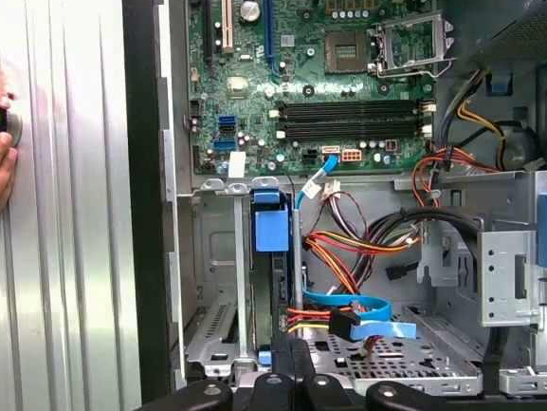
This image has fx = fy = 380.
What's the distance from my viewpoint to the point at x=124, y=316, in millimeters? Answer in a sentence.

The point at x=124, y=316 appears at a camera distance of 405 millimeters.

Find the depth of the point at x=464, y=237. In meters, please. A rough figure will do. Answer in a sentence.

The z-distance from the camera to the point at x=464, y=237 is 0.30 meters.

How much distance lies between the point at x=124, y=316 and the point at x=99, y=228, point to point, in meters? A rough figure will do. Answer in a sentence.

Between the point at x=124, y=316 and the point at x=99, y=228, the distance is 0.10 meters.

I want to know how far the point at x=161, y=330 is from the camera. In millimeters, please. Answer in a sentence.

Along the camera's viewing axis, the point at x=161, y=330 is 227 millimeters out.

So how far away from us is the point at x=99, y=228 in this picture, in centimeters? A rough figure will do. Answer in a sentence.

Relative to the camera, the point at x=99, y=228 sits at a depth of 40 centimeters.

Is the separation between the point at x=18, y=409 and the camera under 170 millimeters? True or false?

False.

